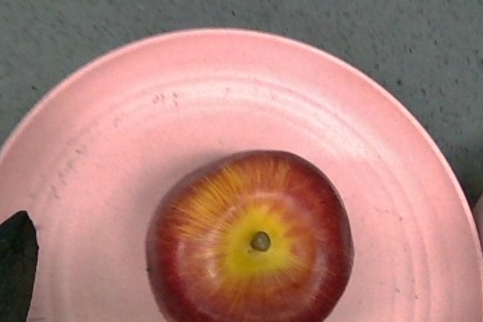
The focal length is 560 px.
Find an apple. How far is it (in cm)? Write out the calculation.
Pixel: (249, 244)
Edges: (154, 297), (346, 214)
Span in the image = sqrt((346 - 154)^2 + (297 - 214)^2) = 209 px
Real span: about 7.5 cm
Distance from the camera = focal length * real span / span in the image = 560 * 7.5 / 209 = 20.1 cm
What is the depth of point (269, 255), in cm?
19.3
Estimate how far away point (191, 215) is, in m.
0.195
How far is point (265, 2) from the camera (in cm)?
32.8
